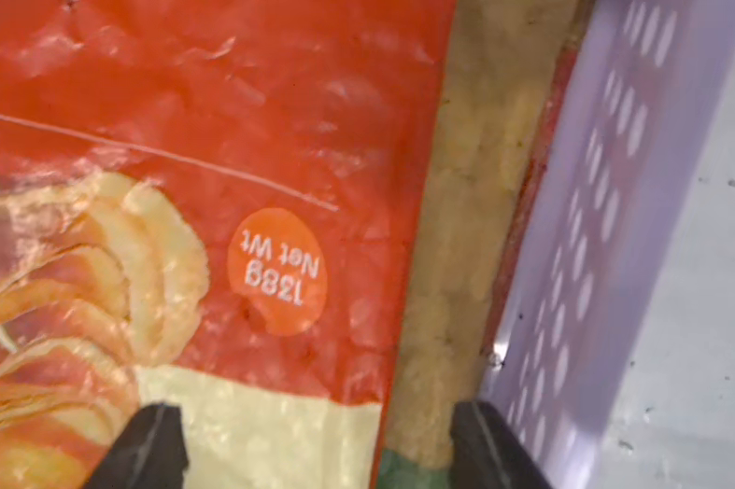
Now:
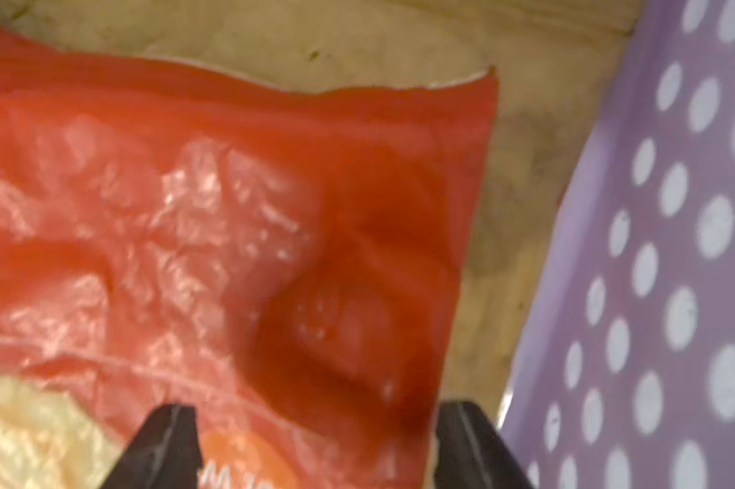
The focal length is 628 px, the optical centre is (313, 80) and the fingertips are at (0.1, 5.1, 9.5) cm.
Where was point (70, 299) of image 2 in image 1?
[159, 113]
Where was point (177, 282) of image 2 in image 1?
[234, 97]
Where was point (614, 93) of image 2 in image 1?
out of view
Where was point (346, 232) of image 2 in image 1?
[355, 49]
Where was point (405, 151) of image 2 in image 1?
out of view
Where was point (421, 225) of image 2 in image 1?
[409, 39]
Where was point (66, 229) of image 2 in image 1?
[157, 59]
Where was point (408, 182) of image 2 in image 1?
[400, 8]
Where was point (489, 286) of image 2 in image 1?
[486, 117]
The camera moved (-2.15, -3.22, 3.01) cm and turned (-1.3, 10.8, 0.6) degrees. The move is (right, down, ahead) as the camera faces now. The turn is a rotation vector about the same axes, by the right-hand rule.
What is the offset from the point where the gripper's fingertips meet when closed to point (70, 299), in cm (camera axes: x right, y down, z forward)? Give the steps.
Match in image 1: (159, 113)
Lens distortion: small
With the camera's turn undone = (159, 113) rotated by (1.3, -10.8, -0.6) degrees = (26, 103)
Disparity in y = 103 - 299 = -196 px
Pixels from centre = 103 - 80 = 23 px
Depth = (focal length * move down - pixels from centre * move ahead) / disparity = (628 * (-3.22) - 23 * 3.01) / (-196) = (-2022.16 - 69.23) / (-196) = -2091.39 / (-196) = 10.7 cm
Right of the camera ≈ -4.1 cm
Down from the camera ≈ 3.5 cm
From the fingertips = (right, down, depth) - fingertips = (-4.1, 3.5, 10.7) - (0.1, 5.1, 9.5) = (-4.2, -1.6, 1.2) cm
Would closing now pinch that exact spot? no
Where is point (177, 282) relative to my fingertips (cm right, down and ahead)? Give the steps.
Match in image 1: (234, 97)
Lens distortion: small
With the camera's turn undone = (234, 97) rotated by (1.3, -10.8, -0.6) degrees = (109, 85)
Disparity in y = 85 - 282 = -197 px
Pixels from centre = 85 - 80 = 5 px
Depth = (focal length * move down - pixels from centre * move ahead) / disparity = (628 * (-3.22) - 5 * 3.01) / (-197) = (-2022.16 - 15.05) / (-197) = -2037.21 / (-197) = 10.3 cm
Right of the camera ≈ -2.2 cm
Down from the camera ≈ 3.1 cm
From the fingertips = (right, down, depth) - fingertips = (-2.2, 3.1, 10.3) - (0.1, 5.1, 9.5) = (-2.3, -2.0, 0.8) cm
Would closing now pinch that exact spot? no
